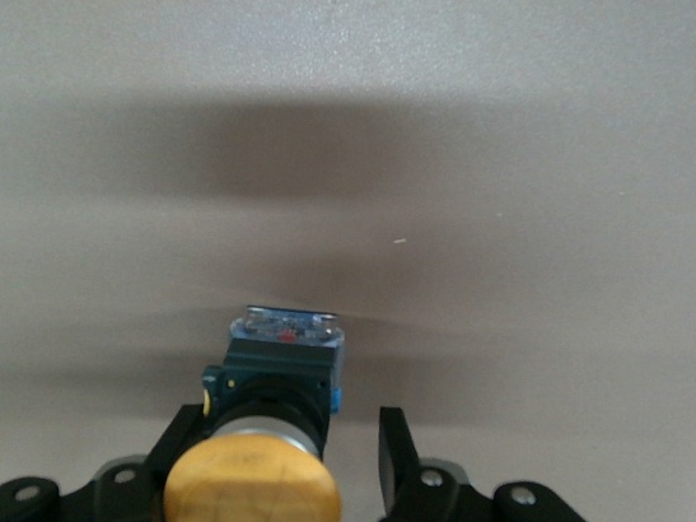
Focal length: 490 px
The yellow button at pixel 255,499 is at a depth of 0.101 metres.
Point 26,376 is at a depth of 0.178 metres.
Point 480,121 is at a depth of 0.154 metres.
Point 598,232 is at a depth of 0.166 metres.
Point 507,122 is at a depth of 0.154 metres.
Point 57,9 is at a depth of 0.141 metres.
